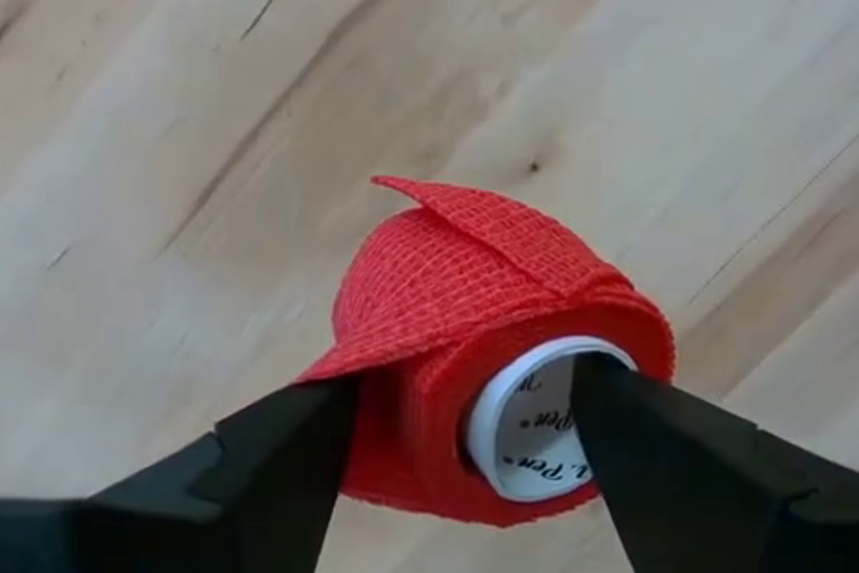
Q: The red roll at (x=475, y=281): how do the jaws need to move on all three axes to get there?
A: 0.1in right, 0.8in up and 0.2in back
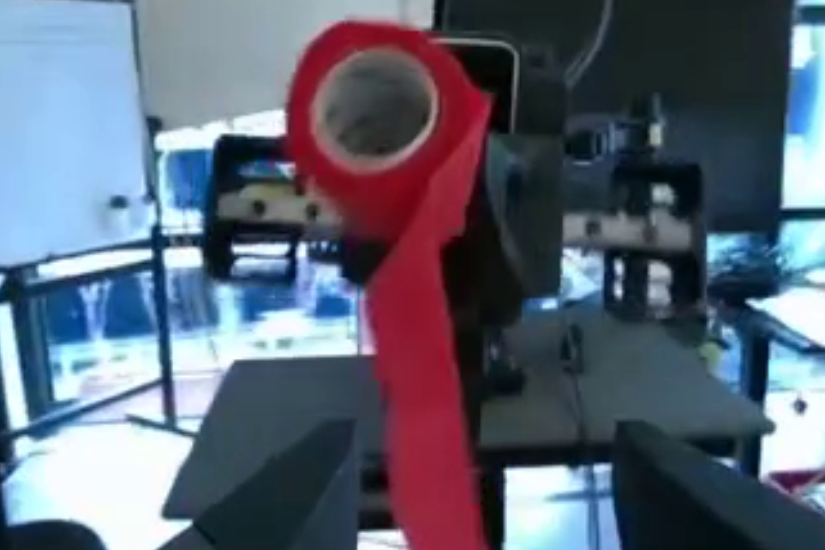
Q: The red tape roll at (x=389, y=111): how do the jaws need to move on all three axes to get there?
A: 0.6in left, 1.4in up and 2.6in forward
